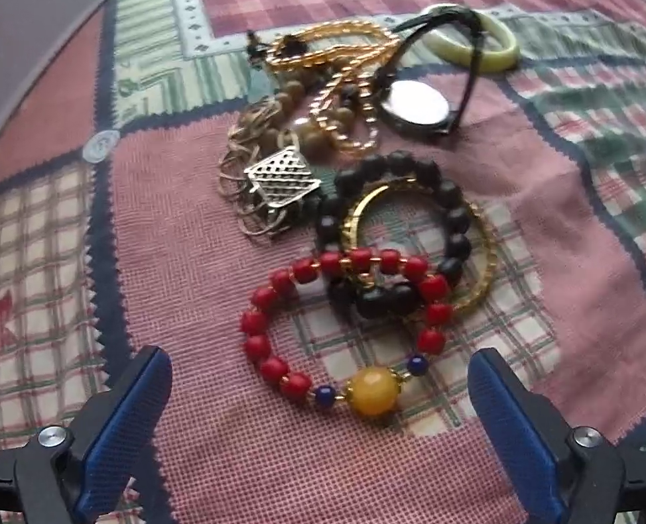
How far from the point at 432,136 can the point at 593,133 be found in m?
0.116

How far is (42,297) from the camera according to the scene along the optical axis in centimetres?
14.8

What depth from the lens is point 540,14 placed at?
0.943ft

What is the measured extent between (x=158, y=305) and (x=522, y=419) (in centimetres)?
13.3

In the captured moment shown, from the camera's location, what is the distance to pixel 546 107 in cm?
22.2

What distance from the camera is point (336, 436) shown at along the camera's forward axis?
13.3cm

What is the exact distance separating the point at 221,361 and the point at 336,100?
0.142 metres

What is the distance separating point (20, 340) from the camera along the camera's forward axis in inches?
5.44

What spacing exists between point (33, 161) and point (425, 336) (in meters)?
0.220

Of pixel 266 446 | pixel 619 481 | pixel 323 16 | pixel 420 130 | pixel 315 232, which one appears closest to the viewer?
pixel 619 481

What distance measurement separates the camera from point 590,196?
0.622 feet

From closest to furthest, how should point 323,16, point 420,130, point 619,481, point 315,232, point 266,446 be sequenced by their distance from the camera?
point 619,481, point 266,446, point 315,232, point 420,130, point 323,16

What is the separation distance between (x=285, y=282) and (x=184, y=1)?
258 mm

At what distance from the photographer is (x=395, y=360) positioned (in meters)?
0.148

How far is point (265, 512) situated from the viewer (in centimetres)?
11.7

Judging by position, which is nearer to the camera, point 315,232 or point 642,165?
point 315,232

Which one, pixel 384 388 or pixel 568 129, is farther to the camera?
pixel 568 129

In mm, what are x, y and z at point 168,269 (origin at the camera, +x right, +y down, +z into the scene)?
(-63, 3, 160)

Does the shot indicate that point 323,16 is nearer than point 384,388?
No

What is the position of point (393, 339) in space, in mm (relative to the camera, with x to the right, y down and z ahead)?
(27, 30, 152)

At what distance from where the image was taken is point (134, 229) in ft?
0.548

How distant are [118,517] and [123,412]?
0.070 meters

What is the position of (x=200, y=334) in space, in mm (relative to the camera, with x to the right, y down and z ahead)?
(-46, 28, 149)
